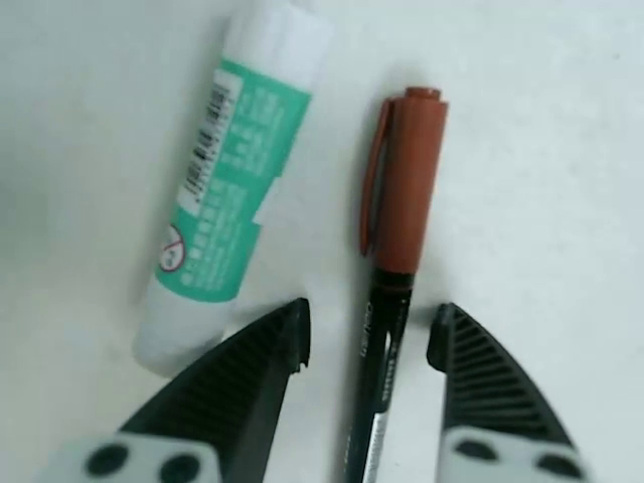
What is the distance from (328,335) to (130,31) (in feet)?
0.33

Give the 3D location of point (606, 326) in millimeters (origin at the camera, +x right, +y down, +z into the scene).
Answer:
(88, 27, 145)

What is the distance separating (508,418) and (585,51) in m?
0.10

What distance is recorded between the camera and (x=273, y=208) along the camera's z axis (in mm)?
128

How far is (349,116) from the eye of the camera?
0.12m

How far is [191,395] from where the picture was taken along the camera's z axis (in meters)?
0.09

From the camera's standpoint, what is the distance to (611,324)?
14.5cm

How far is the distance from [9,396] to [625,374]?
0.661ft

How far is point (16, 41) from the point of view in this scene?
0.11 metres

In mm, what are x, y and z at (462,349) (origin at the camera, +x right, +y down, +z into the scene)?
(29, 24, 102)

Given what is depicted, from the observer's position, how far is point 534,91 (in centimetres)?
12.1

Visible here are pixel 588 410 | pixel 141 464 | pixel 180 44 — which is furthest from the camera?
pixel 588 410

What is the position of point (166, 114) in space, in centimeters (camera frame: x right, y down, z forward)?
(-4.4, -3.4, 12.0)

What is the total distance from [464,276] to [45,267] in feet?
0.41

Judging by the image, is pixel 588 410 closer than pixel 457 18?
No

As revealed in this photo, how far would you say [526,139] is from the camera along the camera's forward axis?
12.5 centimetres

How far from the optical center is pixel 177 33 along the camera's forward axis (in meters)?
0.11

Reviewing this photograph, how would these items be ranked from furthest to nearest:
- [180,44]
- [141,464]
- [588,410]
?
[588,410] > [180,44] > [141,464]

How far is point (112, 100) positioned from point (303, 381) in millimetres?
100

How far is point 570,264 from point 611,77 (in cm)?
5.3

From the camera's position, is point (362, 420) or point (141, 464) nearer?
point (141, 464)

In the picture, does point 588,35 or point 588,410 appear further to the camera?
point 588,410

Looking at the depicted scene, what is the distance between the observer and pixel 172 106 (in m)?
0.12
